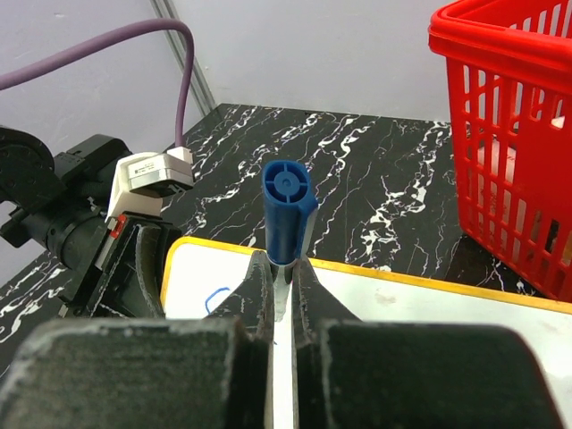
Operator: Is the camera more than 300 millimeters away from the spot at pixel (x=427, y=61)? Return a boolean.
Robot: True
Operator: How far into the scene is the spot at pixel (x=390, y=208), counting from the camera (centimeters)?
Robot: Approximately 47.0 centimeters.
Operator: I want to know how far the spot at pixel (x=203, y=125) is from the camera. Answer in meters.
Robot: Approximately 0.778 meters.
